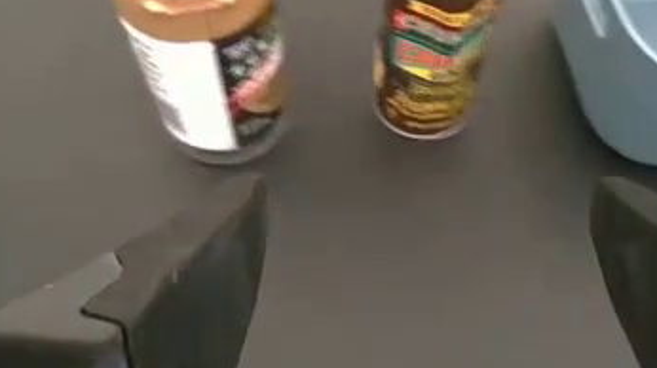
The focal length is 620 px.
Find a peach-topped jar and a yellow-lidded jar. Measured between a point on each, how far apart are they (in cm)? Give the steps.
Peach-topped jar: pixel (187, 18), depth ≈ 20.1 cm
Yellow-lidded jar: pixel (441, 8), depth ≈ 22.9 cm
Difference across the image ≈ 8.7 cm
Depth difference = 22.9 - 20.1 = 2.8 cm
Straight-line distance = √(difference across the image² + depth difference²) = √(8.7² + 2.8²) = 9.1 cm
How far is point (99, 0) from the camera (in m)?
0.34
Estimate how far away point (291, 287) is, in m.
0.25
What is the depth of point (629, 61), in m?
0.25
